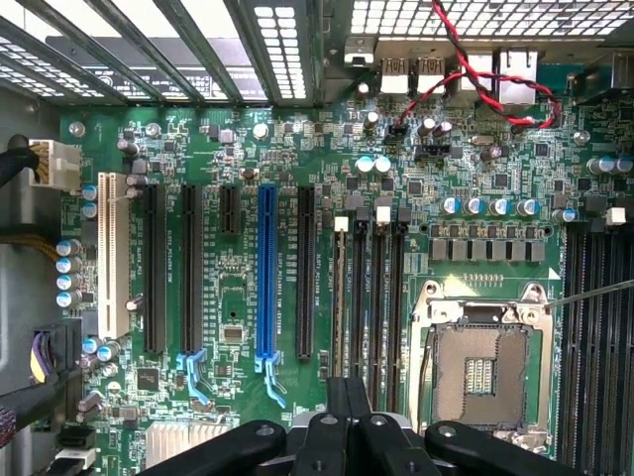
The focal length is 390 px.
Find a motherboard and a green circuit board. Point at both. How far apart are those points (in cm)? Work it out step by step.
Motherboard: at (267, 253), depth ≈ 20.6 cm
Green circuit board: at (311, 148), depth ≈ 21.1 cm
Gap across the image ≈ 6.1 cm
Depth gap = 21.1 - 20.6 = 0.5 cm
Straight-line distance = sqrt(gap across the image^2 + depth gap^2) = sqrt(6.1^2 + 0.5^2) = 6.1 cm
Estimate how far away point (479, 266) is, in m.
0.211
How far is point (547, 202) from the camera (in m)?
0.209
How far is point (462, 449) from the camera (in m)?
0.084
